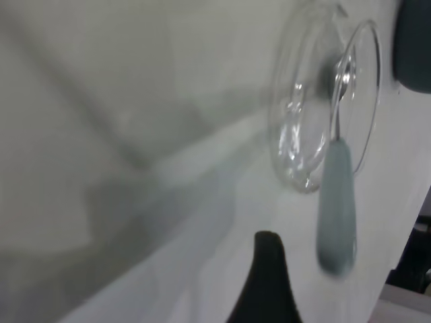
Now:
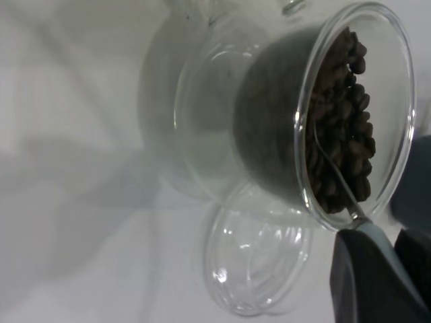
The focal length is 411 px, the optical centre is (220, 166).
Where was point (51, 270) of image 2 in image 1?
[123, 81]
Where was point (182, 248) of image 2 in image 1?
[251, 80]
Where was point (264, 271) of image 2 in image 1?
[312, 124]
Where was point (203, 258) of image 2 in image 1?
[268, 97]
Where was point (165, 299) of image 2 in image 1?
[237, 147]
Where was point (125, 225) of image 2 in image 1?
[199, 30]
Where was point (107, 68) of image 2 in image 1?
out of view
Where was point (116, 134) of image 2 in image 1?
out of view
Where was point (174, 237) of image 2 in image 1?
[244, 61]
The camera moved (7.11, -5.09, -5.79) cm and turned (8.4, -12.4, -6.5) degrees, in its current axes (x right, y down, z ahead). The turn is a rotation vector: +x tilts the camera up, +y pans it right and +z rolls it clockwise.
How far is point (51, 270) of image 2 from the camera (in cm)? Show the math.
In image 1: (123, 81)
Lens distortion: small
Corrected for the turn = (123, 81) rotated by (-8.4, 12.4, 6.5) degrees = (221, 139)
Parallax in x = 221 - 51 = 170 px
Pixels from centre = 221 - 220 = 1 px
Depth = (focal length * move right - pixels from centre * move ahead) / parallax = (411 * 7.11 - 1 * (-5.79)) / 170 = (2922.21 - (-5.79)) / 170 = 2928 / 170 = 17.2 cm
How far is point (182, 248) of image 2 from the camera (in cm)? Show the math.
In image 1: (251, 80)
Lens distortion: small
Corrected for the turn = (251, 80) rotated by (-8.4, 12.4, 6.5) degrees = (348, 149)
Parallax in x = 348 - 182 = 166 px
Pixels from centre = 348 - 220 = 128 px
Depth = (focal length * move right - pixels from centre * move ahead) / parallax = (411 * 7.11 - 128 * (-5.79)) / 166 = (2922.21 - (-741.12)) / 166 = 3663.33 / 166 = 22.1 cm
